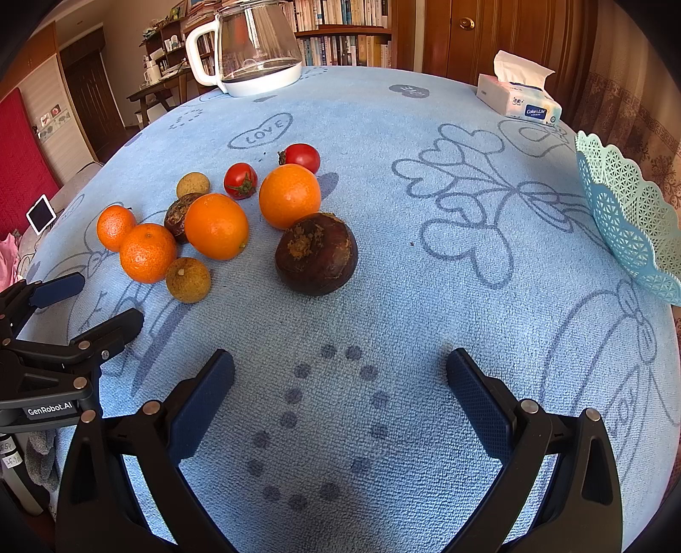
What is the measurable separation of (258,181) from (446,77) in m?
1.327

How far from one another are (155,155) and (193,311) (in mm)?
265

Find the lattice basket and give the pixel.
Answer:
(629, 221)

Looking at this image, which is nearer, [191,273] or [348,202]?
[191,273]

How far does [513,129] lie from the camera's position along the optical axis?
0.242 metres

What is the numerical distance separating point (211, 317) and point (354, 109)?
0.274m

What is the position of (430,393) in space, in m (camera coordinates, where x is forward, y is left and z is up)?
(0.100, -0.040, -0.049)

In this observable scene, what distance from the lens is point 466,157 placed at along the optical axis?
0.648 ft

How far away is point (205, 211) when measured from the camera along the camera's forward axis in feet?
0.421

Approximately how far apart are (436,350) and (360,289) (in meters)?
0.049

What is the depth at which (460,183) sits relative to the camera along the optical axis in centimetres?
17.7

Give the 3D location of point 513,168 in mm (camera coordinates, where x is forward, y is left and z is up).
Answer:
(191, -166, 105)

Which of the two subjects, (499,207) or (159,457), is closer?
(159,457)

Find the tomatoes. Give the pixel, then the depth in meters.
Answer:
(240, 181), 0.165 meters

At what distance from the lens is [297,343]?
0.389ft

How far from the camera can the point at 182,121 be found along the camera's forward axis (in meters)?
0.298

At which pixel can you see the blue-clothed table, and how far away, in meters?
[383, 277], 0.135 meters

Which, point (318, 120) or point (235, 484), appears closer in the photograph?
point (235, 484)

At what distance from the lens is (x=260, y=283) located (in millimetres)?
137

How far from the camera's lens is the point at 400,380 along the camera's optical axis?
105 mm
